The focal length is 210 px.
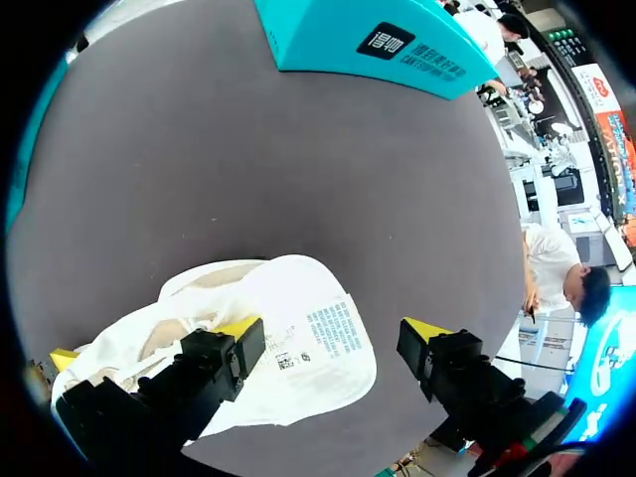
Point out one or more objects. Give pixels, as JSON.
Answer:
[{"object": "white tongue", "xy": [307, 327]}]

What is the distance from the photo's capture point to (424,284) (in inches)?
9.22

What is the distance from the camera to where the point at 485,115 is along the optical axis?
1.368 feet

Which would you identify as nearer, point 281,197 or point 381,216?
point 281,197

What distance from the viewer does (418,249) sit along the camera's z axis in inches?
9.08

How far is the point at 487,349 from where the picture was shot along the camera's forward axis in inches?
13.38

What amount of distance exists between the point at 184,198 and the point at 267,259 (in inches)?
3.37

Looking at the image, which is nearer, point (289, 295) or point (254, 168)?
point (289, 295)

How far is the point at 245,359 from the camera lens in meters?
0.080

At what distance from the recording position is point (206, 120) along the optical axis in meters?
0.136

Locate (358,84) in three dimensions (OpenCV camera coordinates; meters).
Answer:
(0.032, -0.201, 0.206)

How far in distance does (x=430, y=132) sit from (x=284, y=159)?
0.233 metres

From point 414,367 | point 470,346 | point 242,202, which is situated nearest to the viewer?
point 470,346

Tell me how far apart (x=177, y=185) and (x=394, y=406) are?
0.351 meters

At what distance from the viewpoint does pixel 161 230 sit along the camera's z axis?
122 millimetres

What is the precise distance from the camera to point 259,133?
0.517 ft

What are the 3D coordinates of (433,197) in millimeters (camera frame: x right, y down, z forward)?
(134, -62, 249)

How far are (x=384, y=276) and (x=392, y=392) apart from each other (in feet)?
0.519
